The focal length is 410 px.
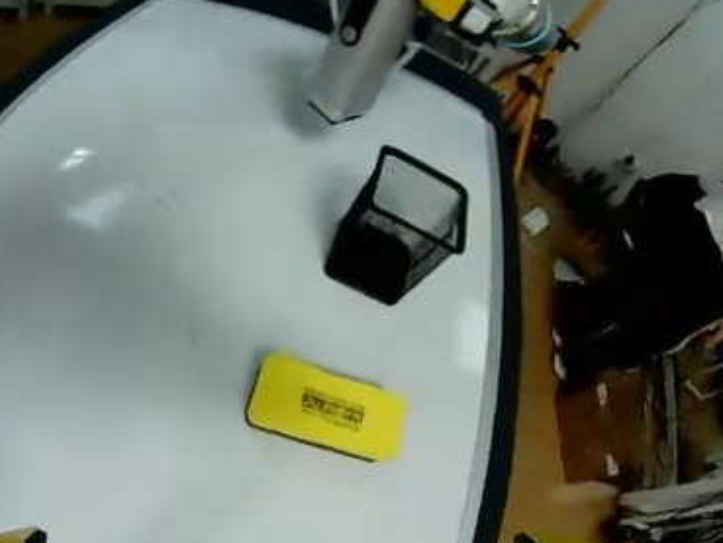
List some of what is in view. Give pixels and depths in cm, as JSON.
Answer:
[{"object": "whiteboard", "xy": [38, 332], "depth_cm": 22.9}, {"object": "eraser", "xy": [328, 406], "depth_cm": 27.0}]

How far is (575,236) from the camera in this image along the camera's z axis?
7.323 feet

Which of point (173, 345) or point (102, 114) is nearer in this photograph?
point (173, 345)

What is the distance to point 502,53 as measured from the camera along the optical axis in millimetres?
1739

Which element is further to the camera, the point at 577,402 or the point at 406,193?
the point at 577,402

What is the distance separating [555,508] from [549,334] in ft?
2.41

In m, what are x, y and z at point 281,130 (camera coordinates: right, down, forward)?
(-0.080, -0.156, 0.427)

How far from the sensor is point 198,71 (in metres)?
0.44

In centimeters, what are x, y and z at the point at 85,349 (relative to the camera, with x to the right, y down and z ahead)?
(-19.2, 4.8, 23.9)

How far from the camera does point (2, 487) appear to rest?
0.17m

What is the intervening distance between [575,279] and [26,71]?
7.411 ft

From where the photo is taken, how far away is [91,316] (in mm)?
253

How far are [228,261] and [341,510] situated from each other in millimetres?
212

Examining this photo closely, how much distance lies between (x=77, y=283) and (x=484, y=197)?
46.2 centimetres

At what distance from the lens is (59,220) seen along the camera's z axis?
0.28 meters

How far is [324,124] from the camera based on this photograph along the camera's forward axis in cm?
45.9

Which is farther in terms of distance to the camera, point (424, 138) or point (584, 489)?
point (584, 489)

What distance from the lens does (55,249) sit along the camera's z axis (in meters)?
0.27
